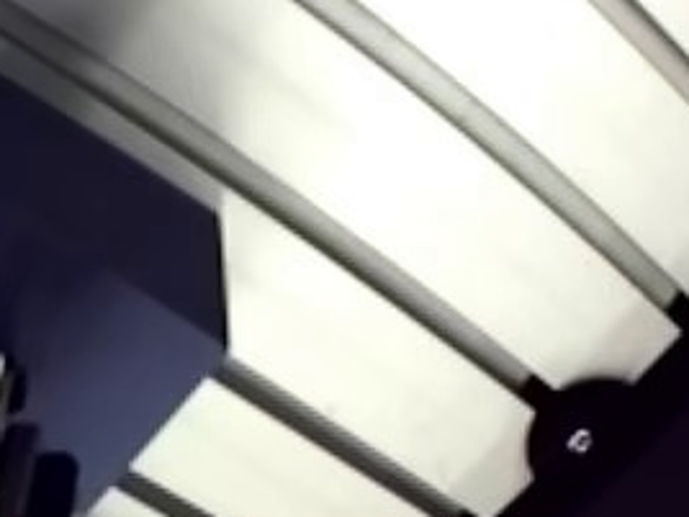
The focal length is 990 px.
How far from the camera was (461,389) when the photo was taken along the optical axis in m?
0.29

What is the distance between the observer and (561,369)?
0.30 m

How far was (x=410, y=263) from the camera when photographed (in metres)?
0.27

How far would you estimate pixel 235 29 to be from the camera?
0.787 ft

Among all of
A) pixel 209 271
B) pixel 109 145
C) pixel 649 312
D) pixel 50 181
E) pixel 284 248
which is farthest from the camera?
pixel 649 312

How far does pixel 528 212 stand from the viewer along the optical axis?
273mm

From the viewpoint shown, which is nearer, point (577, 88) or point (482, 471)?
point (577, 88)

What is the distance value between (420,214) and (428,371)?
0.164 ft

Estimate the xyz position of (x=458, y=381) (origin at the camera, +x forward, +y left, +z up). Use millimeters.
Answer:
(293, -35, -36)

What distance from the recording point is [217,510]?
11.83 inches

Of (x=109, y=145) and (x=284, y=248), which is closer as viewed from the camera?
(x=109, y=145)

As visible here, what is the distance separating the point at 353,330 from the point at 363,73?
7.4cm

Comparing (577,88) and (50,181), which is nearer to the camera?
(50,181)

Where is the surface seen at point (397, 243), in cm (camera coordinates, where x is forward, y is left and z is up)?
(27.1, -1.4, 0.4)

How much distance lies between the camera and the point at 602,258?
283mm

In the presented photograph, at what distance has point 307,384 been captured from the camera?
28.6 cm

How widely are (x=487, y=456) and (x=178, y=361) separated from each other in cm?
14.1

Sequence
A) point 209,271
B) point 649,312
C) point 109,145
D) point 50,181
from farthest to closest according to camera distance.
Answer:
point 649,312
point 109,145
point 209,271
point 50,181

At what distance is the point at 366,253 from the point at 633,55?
0.310ft

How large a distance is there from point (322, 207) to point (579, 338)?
91mm

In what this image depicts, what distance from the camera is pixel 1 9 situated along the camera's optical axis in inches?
9.21

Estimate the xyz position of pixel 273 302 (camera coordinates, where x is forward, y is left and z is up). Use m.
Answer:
(0.273, 0.020, -0.012)

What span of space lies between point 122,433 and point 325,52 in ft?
0.35
